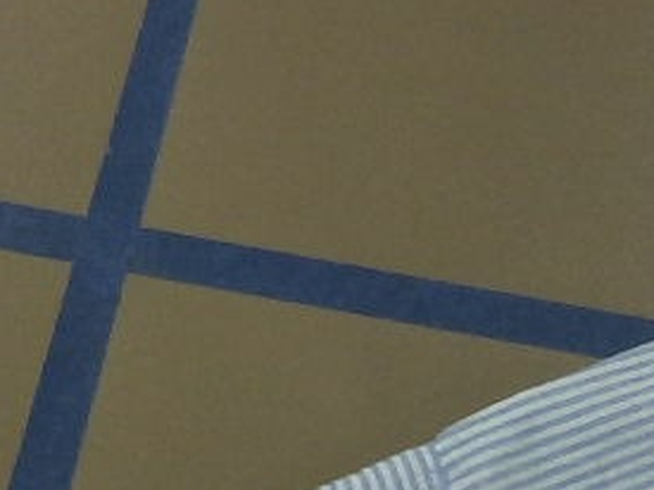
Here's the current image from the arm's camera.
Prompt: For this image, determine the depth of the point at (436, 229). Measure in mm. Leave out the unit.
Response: 219

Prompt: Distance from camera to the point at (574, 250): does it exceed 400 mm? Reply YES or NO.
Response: NO

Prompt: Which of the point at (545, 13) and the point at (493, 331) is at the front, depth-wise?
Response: point at (493, 331)

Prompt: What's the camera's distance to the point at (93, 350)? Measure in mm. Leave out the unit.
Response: 200

